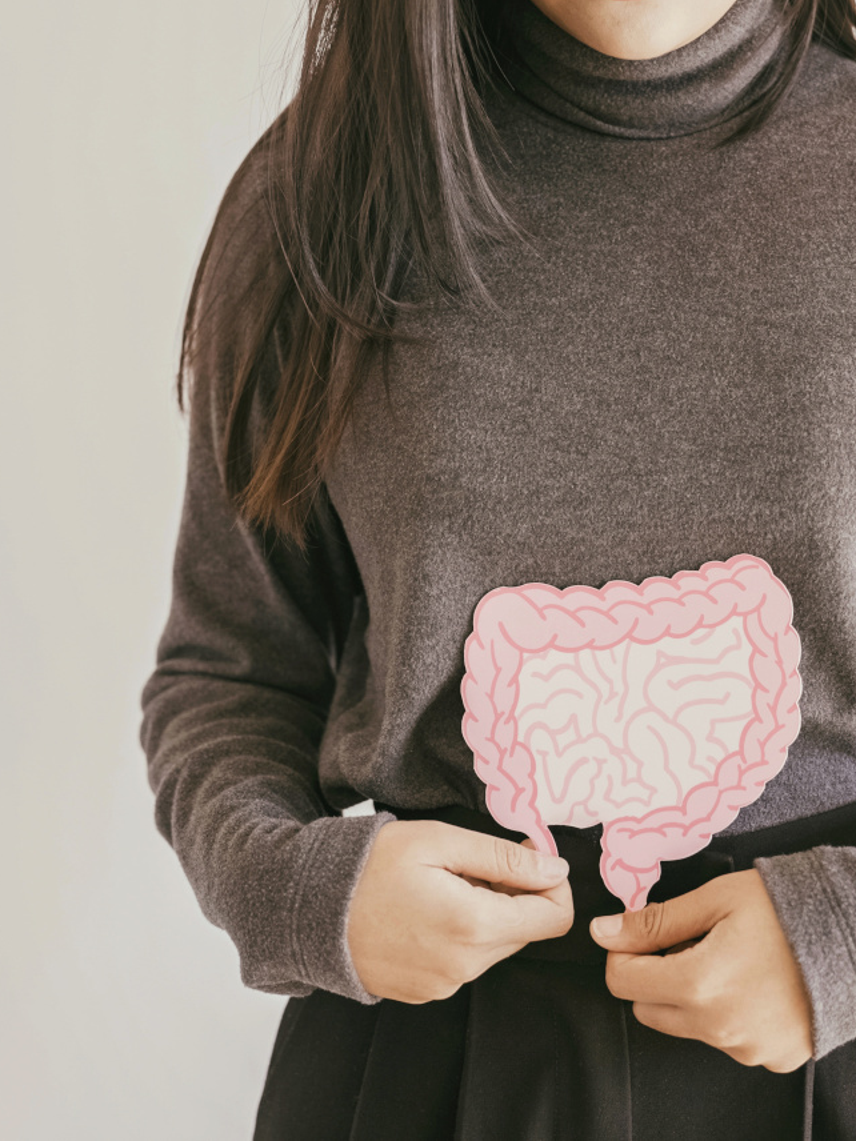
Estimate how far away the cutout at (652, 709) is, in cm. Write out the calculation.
Edge pixels: (629, 581), (629, 909)
Actual size ≈ 14.4 cm
Size in pixels = 909 - 581 = 328 px
Focal length ≈ 2370 px
Depth = focal length · actual size / size in pixels = 2370 · 14.4 / 328 = 104.0 cm
